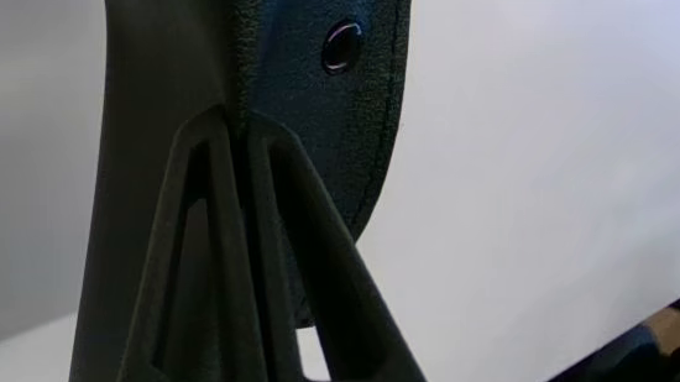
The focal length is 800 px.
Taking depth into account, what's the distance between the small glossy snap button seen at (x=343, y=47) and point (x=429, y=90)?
~19 centimetres.

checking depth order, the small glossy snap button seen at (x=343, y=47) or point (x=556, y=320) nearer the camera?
The small glossy snap button seen at (x=343, y=47).

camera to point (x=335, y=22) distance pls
~12 centimetres.

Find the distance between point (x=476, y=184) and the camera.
~35 centimetres.

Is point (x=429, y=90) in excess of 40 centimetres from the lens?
Nope.

